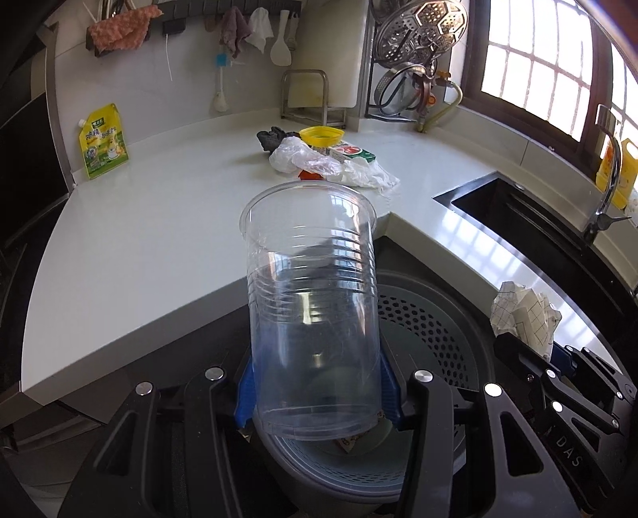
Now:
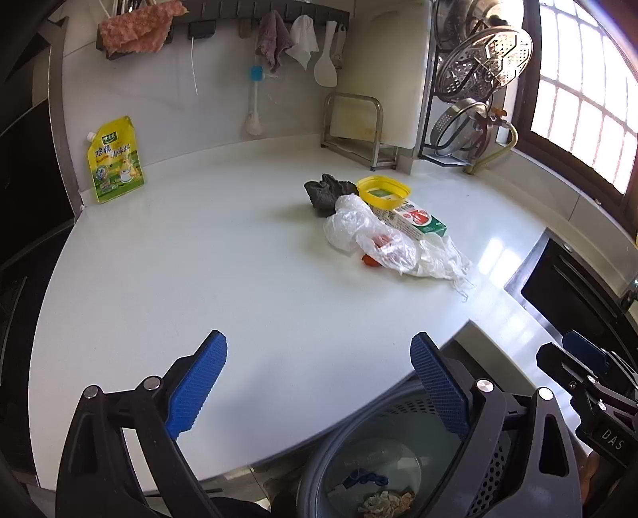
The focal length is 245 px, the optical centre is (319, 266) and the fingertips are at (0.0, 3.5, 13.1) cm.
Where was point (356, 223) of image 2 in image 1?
[292, 151]
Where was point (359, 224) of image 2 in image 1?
[294, 151]
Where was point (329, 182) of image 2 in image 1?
[277, 132]
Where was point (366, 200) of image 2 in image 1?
[306, 141]
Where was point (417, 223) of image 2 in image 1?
[347, 153]
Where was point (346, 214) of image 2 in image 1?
[286, 147]
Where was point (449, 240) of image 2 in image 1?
[375, 163]
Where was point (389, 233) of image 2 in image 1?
[319, 156]
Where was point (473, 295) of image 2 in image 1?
[398, 199]
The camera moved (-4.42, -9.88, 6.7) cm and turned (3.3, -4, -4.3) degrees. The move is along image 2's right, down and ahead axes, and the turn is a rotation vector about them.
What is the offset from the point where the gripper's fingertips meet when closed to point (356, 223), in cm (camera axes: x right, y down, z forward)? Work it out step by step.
Match in image 1: (292, 151)
Lens distortion: too large to triangulate
Estimated depth ~ 26.2 cm
Right of the camera = (x - centre x) * depth / focal length = (356 - 319) * 26.2 / 245 = 4.0 cm
Down from the camera = (y - centre y) * depth / focal length = (223 - 266) * 26.2 / 245 = -4.6 cm
From the fingertips = (right, down, depth) - fingertips = (4.0, -4.6, 26.2) - (0.0, 3.5, 13.1) = (4.0, -8.1, 13.1) cm
Between the fingers? no
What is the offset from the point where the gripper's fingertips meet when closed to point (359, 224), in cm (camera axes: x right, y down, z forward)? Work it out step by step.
Match in image 1: (294, 151)
Lens distortion: too large to triangulate
Estimated depth ~ 26.2 cm
Right of the camera ~ 4.4 cm
Down from the camera ~ -4.7 cm
From the fingertips = (right, down, depth) - fingertips = (4.4, -4.7, 26.2) - (0.0, 3.5, 13.1) = (4.4, -8.2, 13.1) cm
Between the fingers? no
